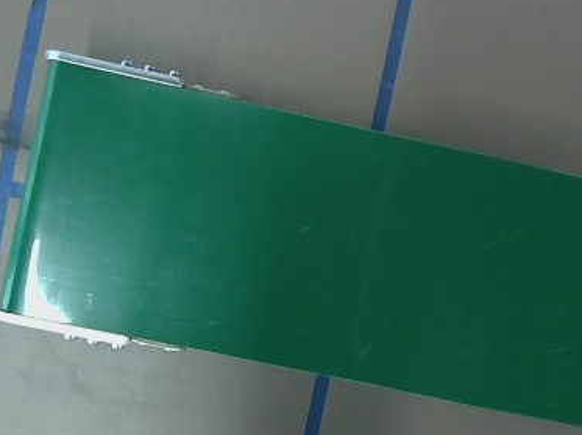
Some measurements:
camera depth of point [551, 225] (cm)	45.0
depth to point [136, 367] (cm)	48.6
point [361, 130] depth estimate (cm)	43.5
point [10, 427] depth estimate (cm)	47.5
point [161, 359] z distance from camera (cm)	48.8
